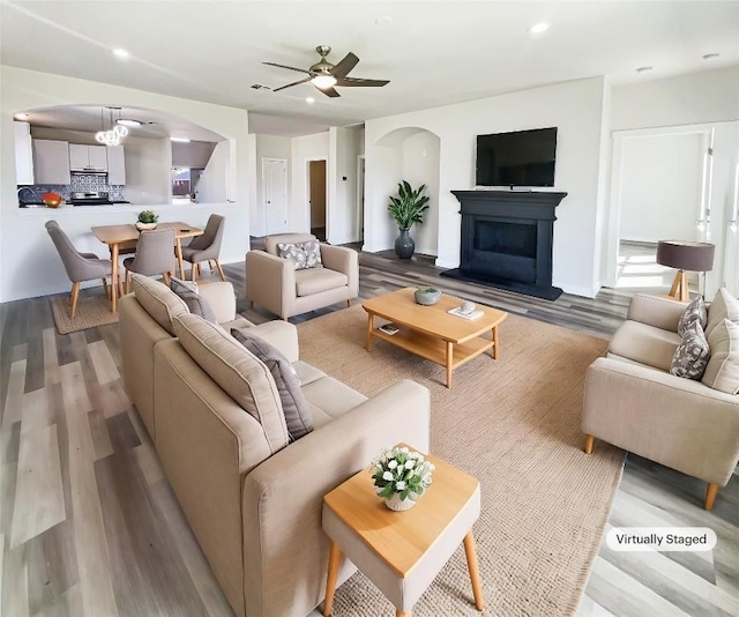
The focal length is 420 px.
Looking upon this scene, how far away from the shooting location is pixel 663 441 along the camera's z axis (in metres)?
2.04

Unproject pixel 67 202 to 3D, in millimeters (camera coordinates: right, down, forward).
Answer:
(-6042, -2114, 8469)

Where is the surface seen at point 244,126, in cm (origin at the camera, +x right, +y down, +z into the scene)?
(-211, -306, 712)

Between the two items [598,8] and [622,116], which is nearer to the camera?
[598,8]

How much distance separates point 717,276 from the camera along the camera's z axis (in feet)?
16.8

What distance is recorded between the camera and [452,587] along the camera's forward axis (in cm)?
157

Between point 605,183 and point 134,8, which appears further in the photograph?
point 605,183

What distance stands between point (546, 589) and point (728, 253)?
513cm

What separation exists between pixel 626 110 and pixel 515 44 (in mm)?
2506

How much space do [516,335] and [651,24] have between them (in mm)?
2856

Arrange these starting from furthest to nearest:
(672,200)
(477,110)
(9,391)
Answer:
(672,200) → (477,110) → (9,391)

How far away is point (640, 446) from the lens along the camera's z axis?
2125 millimetres

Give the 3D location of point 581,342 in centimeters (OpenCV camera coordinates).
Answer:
(202, 32, 404)

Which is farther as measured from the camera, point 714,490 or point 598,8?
point 598,8

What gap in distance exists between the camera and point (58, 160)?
8.54m

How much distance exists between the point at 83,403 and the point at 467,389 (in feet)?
8.77

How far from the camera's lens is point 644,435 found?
209cm

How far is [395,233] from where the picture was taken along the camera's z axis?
30.7 ft

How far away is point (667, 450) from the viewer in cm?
203

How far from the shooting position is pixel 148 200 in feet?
32.1

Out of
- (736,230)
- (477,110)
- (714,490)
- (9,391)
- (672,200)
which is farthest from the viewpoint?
(672,200)

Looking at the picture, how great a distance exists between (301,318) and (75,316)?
8.03 ft

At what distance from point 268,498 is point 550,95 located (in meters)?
6.10
